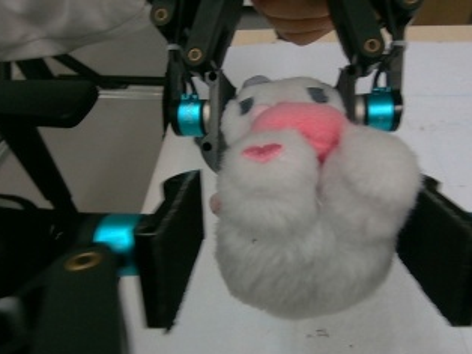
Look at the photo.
(1) For a 0.025 m opening, is the small plush toy narrow enough? Return a boolean.
Solution: False
